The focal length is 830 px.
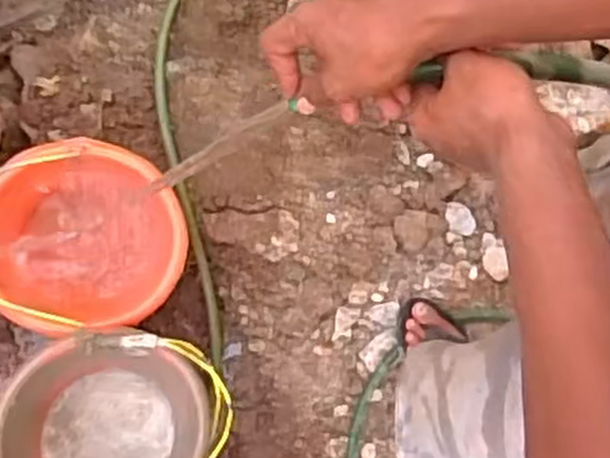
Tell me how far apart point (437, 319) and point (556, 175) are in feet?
3.155

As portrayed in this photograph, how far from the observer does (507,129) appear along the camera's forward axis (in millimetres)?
466

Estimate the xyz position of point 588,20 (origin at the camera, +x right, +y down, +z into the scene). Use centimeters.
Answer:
(15.6, -11.4, 44.9)

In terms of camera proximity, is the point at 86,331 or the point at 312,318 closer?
the point at 86,331

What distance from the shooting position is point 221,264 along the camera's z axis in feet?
4.759

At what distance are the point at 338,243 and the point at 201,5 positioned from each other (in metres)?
0.481

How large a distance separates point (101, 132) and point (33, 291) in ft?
0.980

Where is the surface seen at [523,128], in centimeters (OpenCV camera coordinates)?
(12.3, -5.6, 46.3)

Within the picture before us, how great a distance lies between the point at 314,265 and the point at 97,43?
1.756ft

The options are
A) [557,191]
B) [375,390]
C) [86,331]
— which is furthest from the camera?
[375,390]

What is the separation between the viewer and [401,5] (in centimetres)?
49.4

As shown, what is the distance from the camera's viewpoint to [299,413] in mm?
1430

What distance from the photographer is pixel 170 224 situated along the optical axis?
1.442m

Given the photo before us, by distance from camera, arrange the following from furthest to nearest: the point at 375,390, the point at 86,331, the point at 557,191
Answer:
the point at 375,390, the point at 86,331, the point at 557,191

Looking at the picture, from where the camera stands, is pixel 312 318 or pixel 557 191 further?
pixel 312 318

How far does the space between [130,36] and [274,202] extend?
0.387 meters

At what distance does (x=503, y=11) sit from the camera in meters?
0.471

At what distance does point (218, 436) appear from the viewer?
4.075 ft

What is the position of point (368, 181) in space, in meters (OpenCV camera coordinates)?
(0.112, -0.083, 1.454)

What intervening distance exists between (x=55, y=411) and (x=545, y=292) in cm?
112.2

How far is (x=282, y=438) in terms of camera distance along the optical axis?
141.4 centimetres

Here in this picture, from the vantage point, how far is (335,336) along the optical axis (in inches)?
56.89
